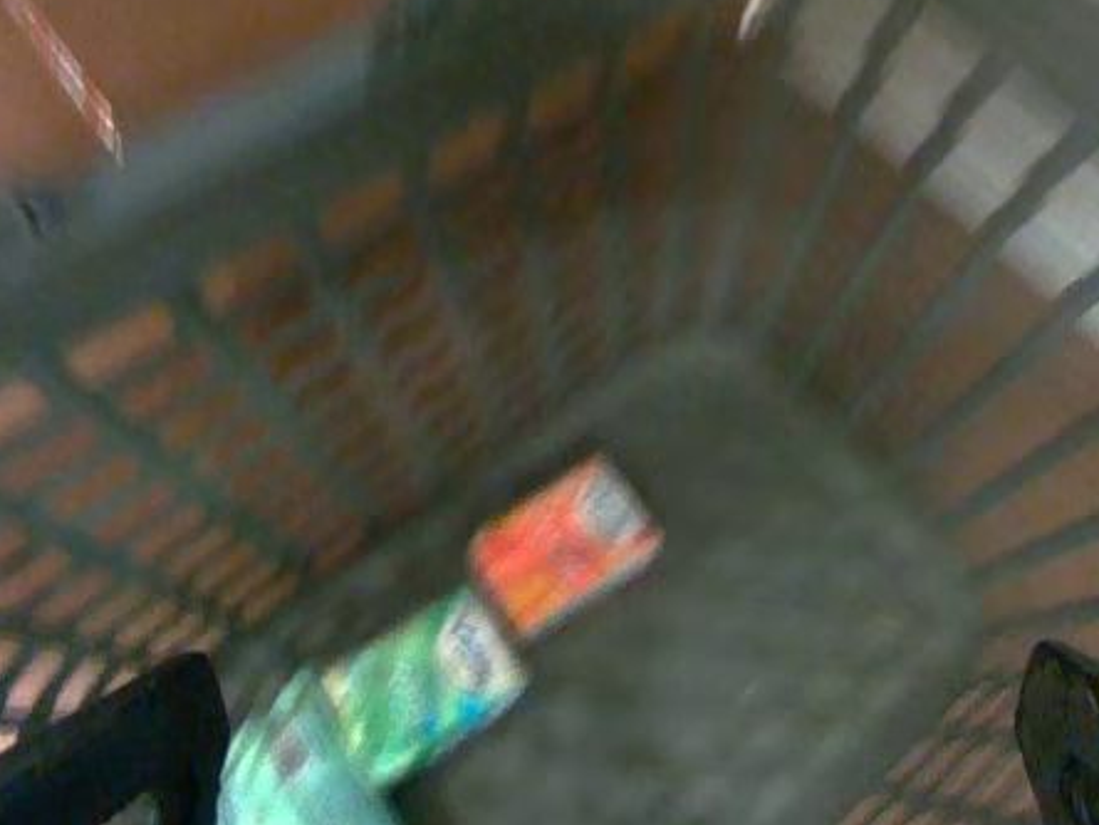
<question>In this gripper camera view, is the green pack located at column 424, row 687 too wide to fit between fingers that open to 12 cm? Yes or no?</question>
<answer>no</answer>
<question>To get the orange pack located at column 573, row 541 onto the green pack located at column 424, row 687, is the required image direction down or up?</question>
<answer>down</answer>
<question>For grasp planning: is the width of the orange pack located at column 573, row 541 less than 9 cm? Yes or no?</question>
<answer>yes</answer>
